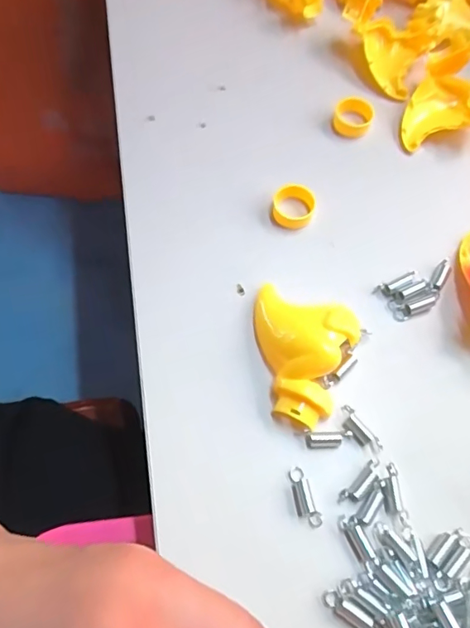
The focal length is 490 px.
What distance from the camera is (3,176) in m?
1.103

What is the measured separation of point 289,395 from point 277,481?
4.3 centimetres

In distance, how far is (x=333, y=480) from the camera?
0.246 metres

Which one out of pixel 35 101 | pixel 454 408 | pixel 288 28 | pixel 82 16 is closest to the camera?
pixel 454 408

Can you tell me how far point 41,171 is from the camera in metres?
1.074

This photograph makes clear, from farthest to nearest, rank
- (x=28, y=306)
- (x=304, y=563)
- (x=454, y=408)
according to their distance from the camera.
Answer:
(x=28, y=306) → (x=454, y=408) → (x=304, y=563)

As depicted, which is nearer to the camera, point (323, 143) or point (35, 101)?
point (323, 143)

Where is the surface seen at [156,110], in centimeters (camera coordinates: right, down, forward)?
(-5.2, -13.6, 33.1)

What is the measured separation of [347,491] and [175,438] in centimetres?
8.8

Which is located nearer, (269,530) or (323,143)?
(269,530)

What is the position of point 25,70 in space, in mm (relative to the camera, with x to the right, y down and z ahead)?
(-336, -391, 791)

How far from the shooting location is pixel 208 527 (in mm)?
234

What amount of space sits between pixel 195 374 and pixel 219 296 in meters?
0.049

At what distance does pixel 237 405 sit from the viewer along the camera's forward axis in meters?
0.258

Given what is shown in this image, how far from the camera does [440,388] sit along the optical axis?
0.270 metres

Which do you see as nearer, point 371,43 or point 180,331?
point 180,331

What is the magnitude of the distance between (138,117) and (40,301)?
3.554ft

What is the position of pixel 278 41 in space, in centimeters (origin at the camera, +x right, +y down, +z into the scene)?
(3.2, -20.2, 36.7)

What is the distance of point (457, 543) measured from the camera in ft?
0.758

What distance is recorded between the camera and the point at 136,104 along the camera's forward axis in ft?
1.071

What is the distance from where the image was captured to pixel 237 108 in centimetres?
33.9

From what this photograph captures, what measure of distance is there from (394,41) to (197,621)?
14.67 inches

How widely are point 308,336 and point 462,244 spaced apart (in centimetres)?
12.1
